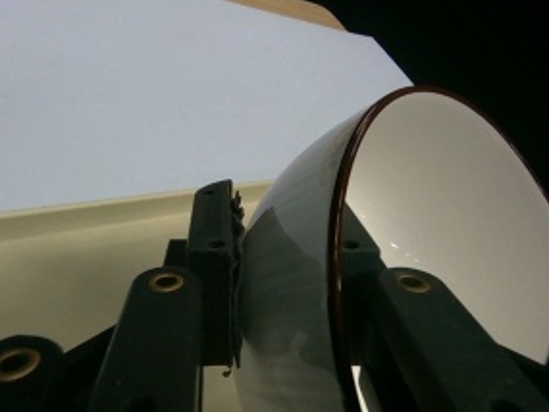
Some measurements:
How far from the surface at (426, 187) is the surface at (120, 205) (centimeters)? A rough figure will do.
Estimated: 14cm.
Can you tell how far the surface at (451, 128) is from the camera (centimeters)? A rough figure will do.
The camera is 15cm from the surface at (451, 128).
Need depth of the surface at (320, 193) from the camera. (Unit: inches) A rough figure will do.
3in.
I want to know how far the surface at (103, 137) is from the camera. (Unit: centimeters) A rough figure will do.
Its depth is about 23cm.
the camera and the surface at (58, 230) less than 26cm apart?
Yep
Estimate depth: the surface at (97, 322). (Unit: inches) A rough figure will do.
Depth: 7in.
